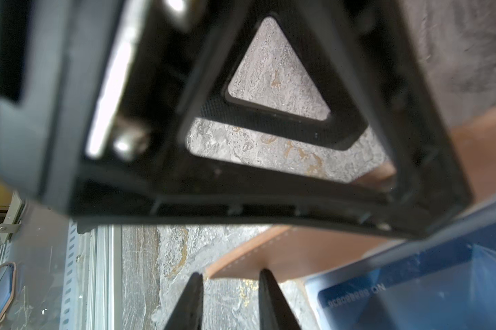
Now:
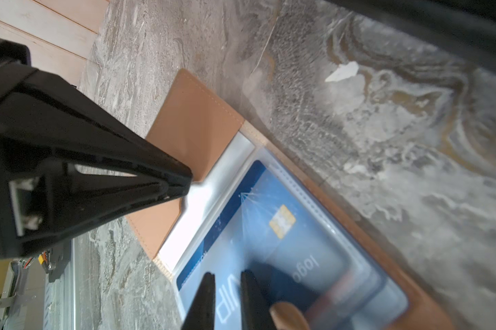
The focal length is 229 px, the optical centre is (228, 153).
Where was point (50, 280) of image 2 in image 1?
[78, 231]
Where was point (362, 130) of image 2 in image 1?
out of view
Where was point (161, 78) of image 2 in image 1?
[285, 62]
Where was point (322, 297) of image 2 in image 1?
out of view
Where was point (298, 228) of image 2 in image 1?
out of view
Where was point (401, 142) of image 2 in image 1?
out of view
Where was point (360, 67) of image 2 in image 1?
out of view
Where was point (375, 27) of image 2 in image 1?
out of view
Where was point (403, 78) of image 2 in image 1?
out of view
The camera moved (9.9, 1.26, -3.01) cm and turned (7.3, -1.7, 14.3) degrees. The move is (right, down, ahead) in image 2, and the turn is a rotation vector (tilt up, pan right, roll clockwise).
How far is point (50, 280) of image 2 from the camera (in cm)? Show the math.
Same point in image 1: (78, 231)
Lens distortion: small, but non-square pixels can throw off triangulation
Estimated depth ≈ 33.7 cm
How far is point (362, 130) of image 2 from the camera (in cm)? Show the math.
Same point in image 1: out of view, so can't triangulate
Estimated depth ≈ 8.7 cm
